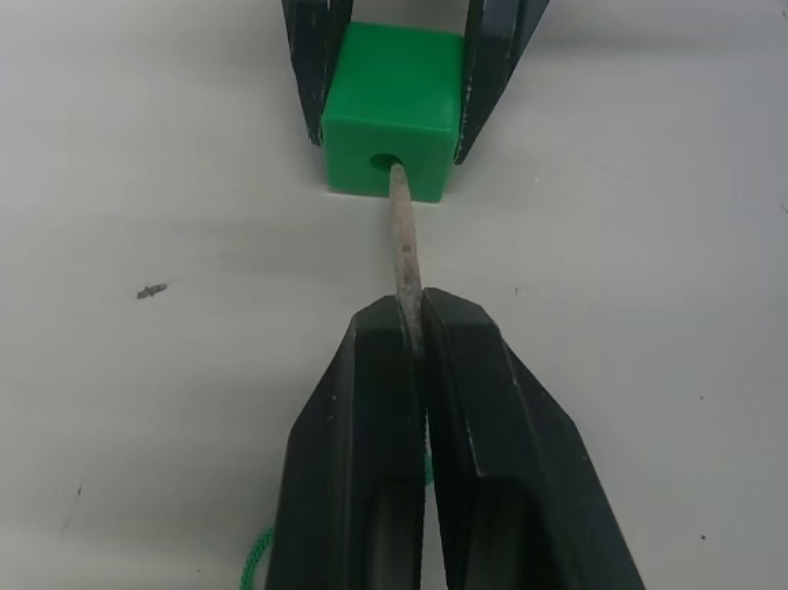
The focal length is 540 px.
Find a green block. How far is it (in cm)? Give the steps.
Location: (392, 108)
Opposite edges: (383, 196), (401, 27)
Size in pixels = √((401 − 383)² + (196 − 27)²) = 170 px
Physical size ≈ 3.9 cm
Depth = focal length × physical size ÷ size in pixels = 540 × 3.9 ÷ 170 = 12.4 cm
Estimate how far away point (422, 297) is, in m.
0.094
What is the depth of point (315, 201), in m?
0.130
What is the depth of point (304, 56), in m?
0.116
